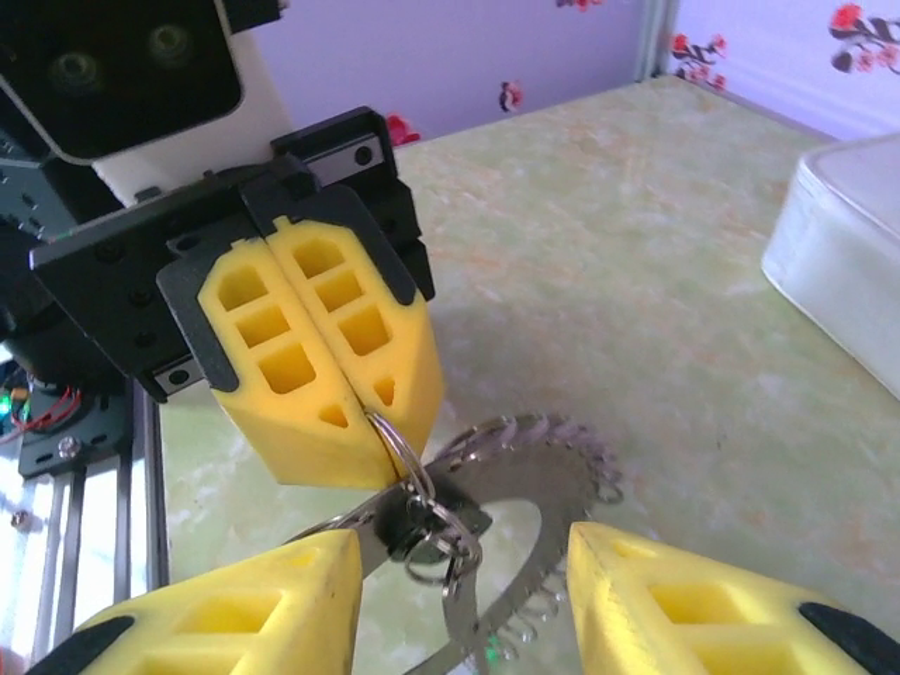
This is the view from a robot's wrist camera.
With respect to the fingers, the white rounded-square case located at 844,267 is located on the right.
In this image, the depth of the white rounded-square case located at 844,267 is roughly 0.364 m.
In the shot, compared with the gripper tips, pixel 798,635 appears lower.
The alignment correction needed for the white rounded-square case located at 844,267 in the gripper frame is 0.260 m right and 0.037 m down.
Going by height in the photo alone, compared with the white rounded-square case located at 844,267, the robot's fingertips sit lower.
